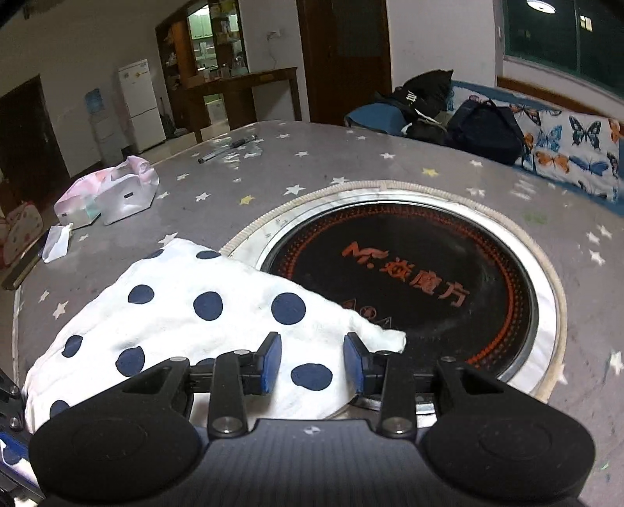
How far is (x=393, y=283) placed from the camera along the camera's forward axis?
221mm

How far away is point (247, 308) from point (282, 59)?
291.5 centimetres

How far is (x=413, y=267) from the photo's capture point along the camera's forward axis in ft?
0.76

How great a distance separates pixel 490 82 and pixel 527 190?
171.8 centimetres

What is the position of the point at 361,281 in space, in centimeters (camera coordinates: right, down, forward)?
(3.9, 0.9, 22.7)

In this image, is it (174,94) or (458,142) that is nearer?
(458,142)

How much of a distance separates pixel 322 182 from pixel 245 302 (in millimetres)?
230

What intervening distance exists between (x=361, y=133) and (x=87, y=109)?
4864mm

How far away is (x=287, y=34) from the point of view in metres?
2.02

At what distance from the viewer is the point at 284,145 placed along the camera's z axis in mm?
500

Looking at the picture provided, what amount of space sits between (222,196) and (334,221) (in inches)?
6.36

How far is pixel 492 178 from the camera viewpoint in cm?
34.6

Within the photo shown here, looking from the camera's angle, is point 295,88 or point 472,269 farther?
point 295,88

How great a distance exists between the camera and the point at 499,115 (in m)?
1.13

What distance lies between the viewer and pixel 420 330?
0.19m

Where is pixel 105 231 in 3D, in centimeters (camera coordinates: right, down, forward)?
(-30.5, -5.6, 34.3)

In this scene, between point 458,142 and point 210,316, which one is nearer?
point 210,316

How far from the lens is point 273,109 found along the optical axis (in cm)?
272.1

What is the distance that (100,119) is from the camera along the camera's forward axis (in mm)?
3180

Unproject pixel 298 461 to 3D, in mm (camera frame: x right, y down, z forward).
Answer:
(-3, 35, 45)

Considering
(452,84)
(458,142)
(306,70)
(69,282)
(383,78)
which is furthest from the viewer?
(306,70)

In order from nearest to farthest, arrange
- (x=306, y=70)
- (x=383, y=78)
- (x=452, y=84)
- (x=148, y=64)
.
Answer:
(x=452, y=84) → (x=383, y=78) → (x=306, y=70) → (x=148, y=64)

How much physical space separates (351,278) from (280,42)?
9.484 feet
